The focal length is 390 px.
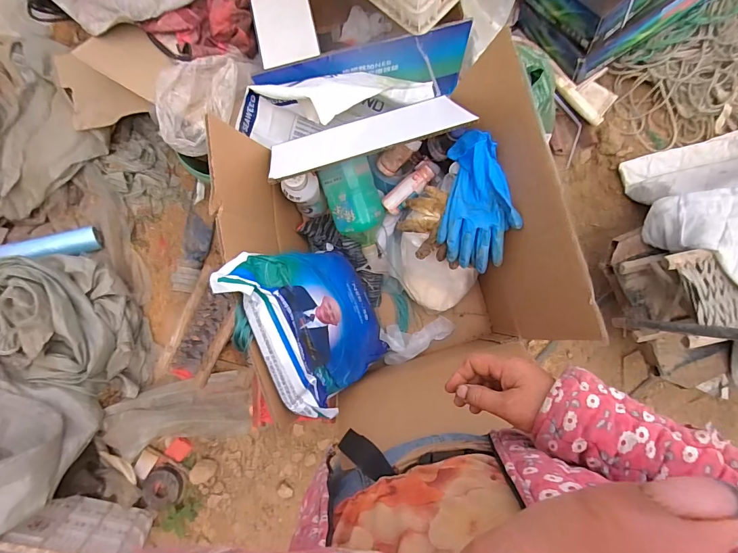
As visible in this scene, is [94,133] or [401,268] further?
[94,133]

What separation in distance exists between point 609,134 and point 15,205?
6.462 ft

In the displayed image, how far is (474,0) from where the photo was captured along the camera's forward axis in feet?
3.607

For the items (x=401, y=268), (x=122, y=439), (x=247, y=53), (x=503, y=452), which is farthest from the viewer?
(x=122, y=439)

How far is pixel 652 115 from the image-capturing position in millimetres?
1321

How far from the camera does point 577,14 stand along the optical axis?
1.116 metres

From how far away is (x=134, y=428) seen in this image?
117.5cm

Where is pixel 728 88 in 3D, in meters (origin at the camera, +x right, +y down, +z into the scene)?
(1.174, -0.614, 1.268)

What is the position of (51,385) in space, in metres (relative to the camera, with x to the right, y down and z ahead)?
(-0.872, 0.301, 1.067)

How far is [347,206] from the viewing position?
0.734 metres

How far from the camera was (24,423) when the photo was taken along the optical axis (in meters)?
1.025

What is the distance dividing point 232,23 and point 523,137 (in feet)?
2.768

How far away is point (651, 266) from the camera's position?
102.2cm

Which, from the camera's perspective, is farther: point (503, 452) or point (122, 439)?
point (122, 439)

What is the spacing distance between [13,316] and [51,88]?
0.756 meters

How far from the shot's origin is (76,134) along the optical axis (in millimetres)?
1234

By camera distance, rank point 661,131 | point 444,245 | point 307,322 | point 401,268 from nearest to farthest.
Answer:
point 307,322 < point 444,245 < point 401,268 < point 661,131

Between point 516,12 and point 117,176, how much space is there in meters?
1.447

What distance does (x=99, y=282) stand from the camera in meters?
1.139

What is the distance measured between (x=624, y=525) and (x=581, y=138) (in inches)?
60.35

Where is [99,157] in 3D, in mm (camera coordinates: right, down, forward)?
(-882, -392, 1272)

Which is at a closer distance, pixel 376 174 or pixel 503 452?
pixel 503 452

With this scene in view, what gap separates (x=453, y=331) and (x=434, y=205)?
306 millimetres
